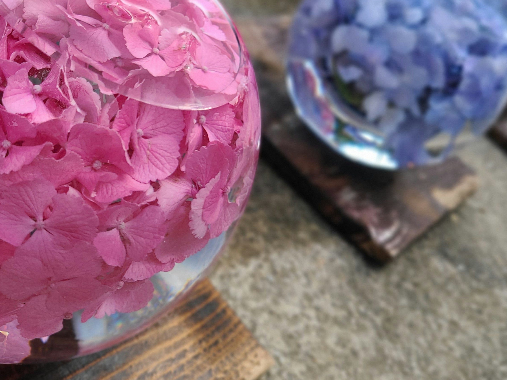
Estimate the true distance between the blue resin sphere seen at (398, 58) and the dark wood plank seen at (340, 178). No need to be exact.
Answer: 105 mm
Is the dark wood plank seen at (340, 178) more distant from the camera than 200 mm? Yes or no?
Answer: yes
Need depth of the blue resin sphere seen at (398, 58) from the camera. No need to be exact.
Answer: 411 mm
